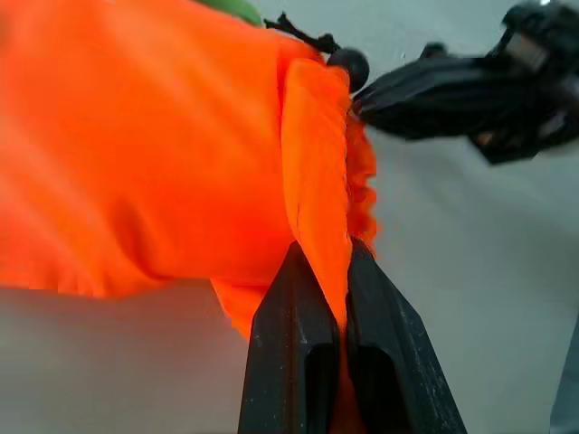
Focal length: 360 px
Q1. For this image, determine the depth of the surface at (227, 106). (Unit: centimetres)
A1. 10.9 cm.

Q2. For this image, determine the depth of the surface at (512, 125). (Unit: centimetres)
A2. 15.2 cm.

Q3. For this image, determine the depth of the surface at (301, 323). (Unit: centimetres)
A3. 6.4 cm.

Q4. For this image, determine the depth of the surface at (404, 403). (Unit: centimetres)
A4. 5.5 cm.

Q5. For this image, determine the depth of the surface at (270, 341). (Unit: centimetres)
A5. 6.2 cm.

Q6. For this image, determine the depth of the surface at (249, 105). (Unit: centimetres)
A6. 10.7 cm.

